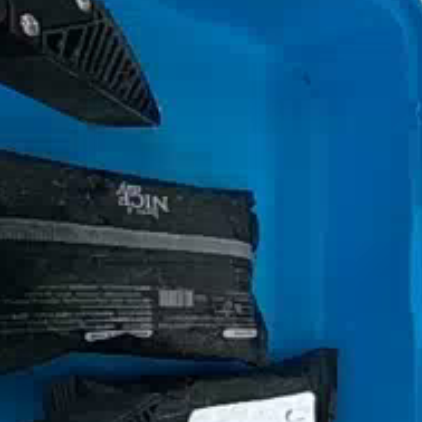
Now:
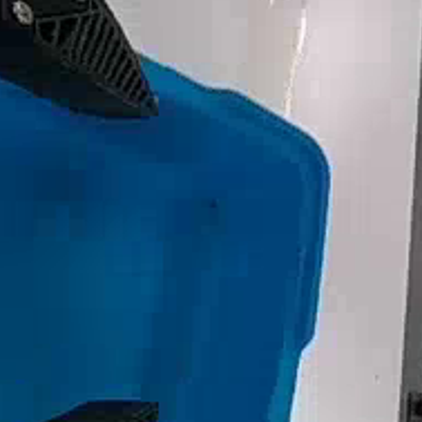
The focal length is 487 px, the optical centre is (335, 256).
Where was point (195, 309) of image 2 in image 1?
[307, 185]
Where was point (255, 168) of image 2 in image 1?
[353, 26]
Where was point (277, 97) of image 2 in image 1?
out of view
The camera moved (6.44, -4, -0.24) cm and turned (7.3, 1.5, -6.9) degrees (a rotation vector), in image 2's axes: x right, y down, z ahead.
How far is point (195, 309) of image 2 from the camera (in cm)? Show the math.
In image 1: (307, 185)
Lens distortion: small
Without the rotation = (307, 185) rotated by (-7.3, -1.5, 6.9) degrees = (300, 244)
Parallax in x = 300 − 195 = 105 px
Pixels from centre = 300 − 335 = -35 px
Depth = (focal length × move right − pixels from centre × move ahead) ÷ parallax = (487 × 6.44 − (-35) × (-0.24)) ÷ 105 = (3136.28 − 8.4) ÷ 105 = 3127.88 ÷ 105 = 29.8 cm
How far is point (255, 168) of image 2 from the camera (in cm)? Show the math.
In image 1: (353, 26)
Lens distortion: small
Without the rotation = (353, 26) rotated by (-7.3, -1.5, 6.9) degrees = (362, 101)
Parallax in x = 362 − 255 = 107 px
Pixels from centre = 362 − 335 = 27 px
Depth = (focal length × move right − pixels from centre × move ahead) ÷ parallax = (487 × 6.44 − 27 × (-0.24)) ÷ 107 = (3136.28 − (-6.48)) ÷ 107 = 3142.76 ÷ 107 = 29.4 cm
